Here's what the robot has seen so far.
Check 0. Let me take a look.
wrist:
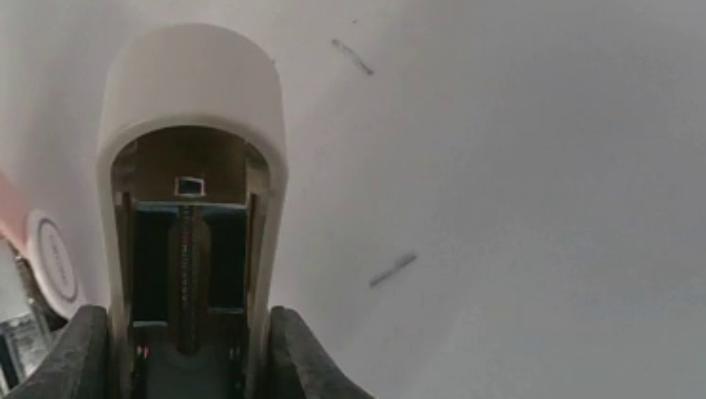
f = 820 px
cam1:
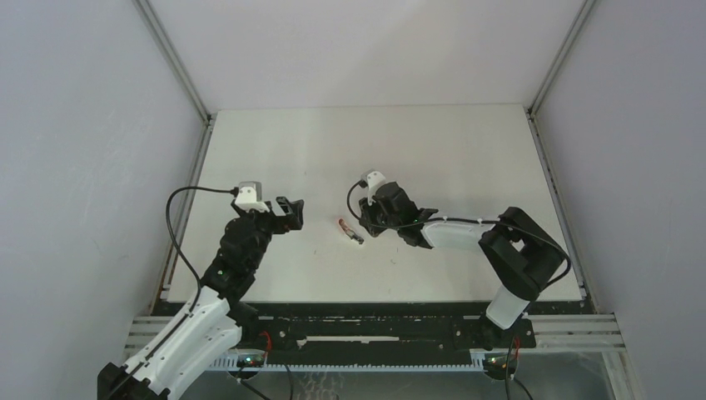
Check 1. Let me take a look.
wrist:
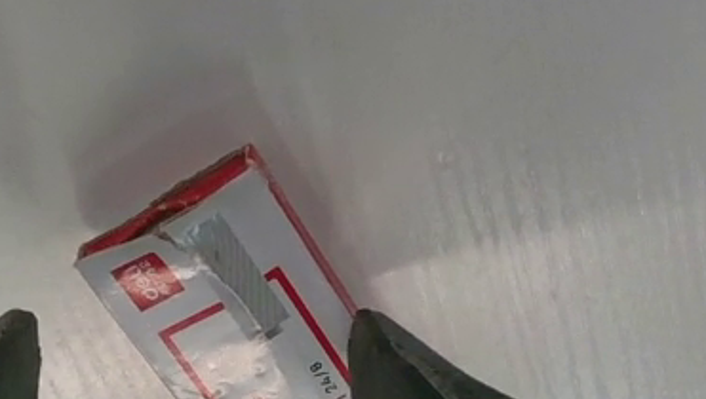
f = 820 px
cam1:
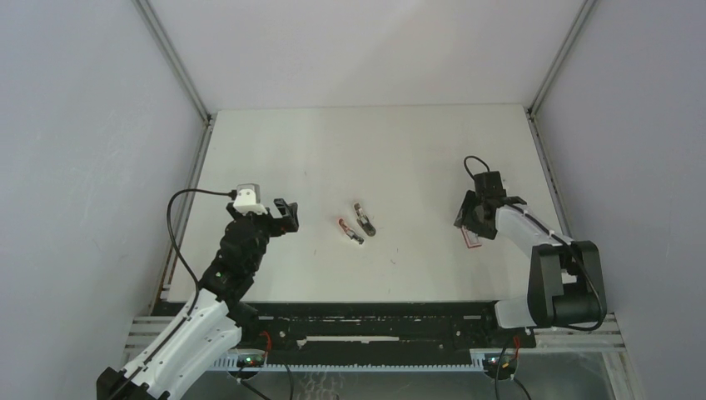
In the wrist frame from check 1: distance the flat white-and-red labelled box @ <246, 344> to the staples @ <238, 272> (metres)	0.015
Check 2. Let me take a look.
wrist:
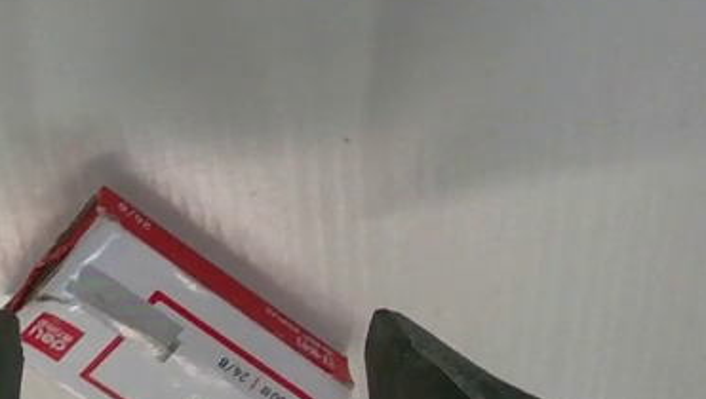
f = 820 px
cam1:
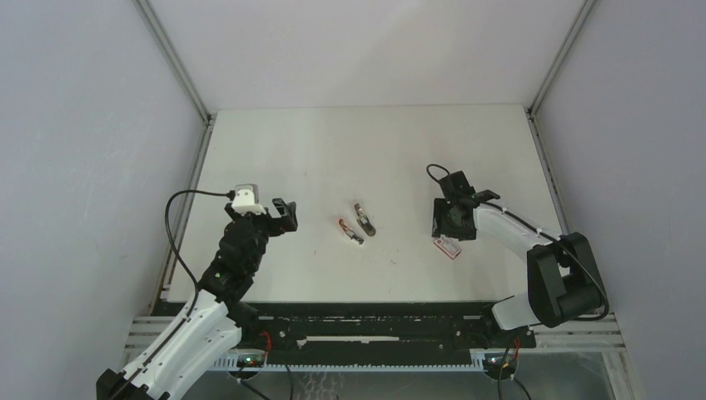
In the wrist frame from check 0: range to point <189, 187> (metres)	0.096
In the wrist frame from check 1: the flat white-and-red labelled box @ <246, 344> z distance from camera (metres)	0.154
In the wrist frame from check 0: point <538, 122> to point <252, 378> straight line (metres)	0.111
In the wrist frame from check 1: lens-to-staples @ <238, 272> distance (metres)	0.149
